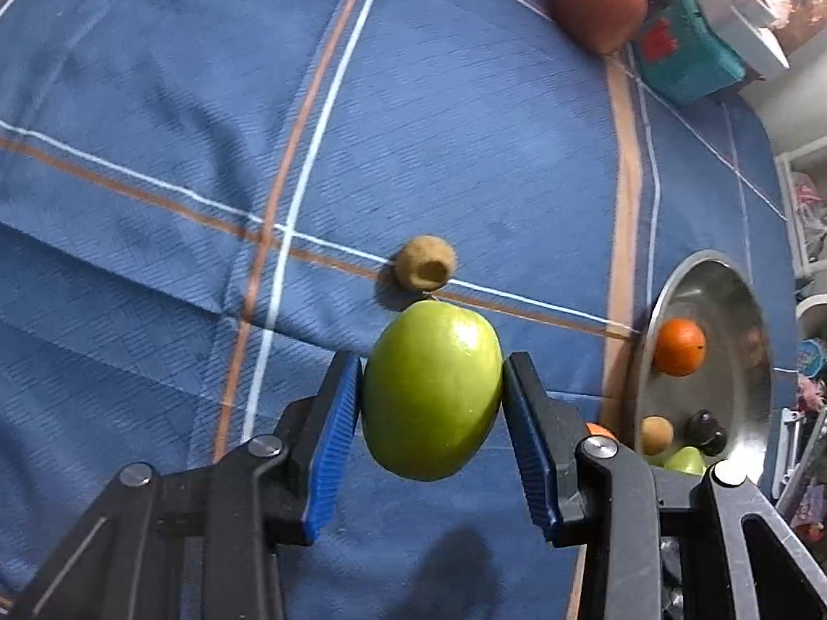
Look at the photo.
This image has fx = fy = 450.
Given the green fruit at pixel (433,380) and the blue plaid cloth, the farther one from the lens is the blue plaid cloth.
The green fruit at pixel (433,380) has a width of 35 mm.
